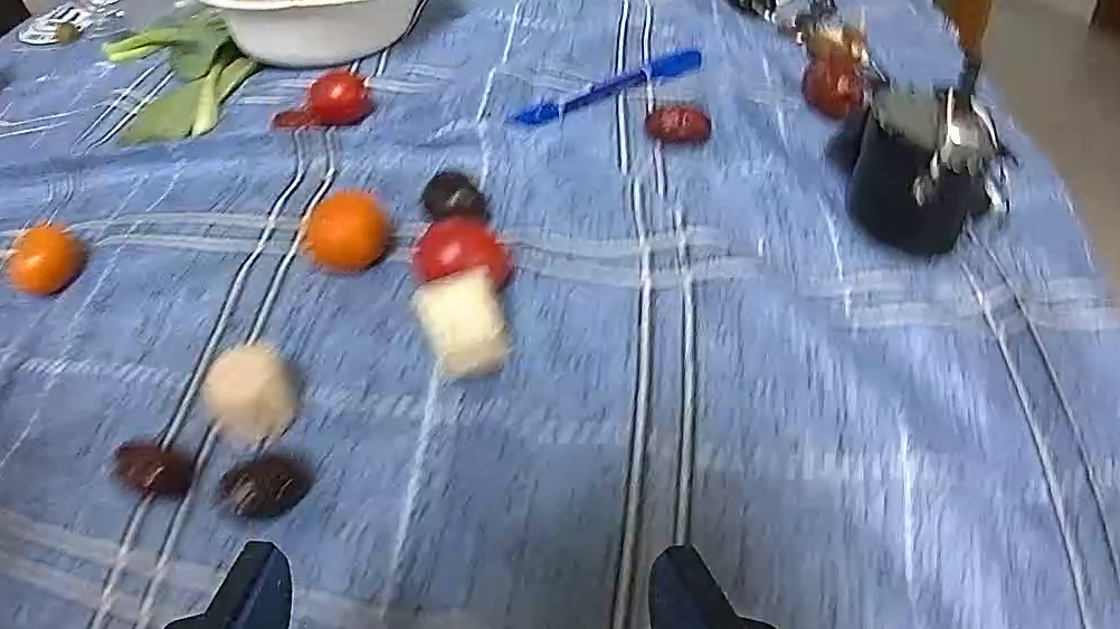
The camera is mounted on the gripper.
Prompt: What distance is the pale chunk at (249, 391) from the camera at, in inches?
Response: 8 inches

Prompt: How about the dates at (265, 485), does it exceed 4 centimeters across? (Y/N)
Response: N

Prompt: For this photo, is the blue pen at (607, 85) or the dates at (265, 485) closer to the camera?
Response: the dates

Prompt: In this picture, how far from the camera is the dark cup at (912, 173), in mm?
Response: 212 millimeters

